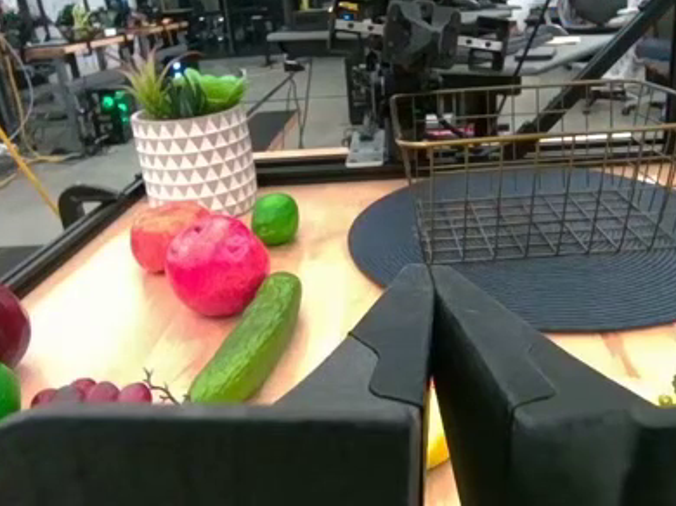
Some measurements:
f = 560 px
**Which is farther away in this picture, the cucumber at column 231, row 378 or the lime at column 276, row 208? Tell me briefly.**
The lime, by depth.

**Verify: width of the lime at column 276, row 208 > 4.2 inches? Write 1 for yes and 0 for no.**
0

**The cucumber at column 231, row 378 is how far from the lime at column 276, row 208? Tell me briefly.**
approx 10.0 inches

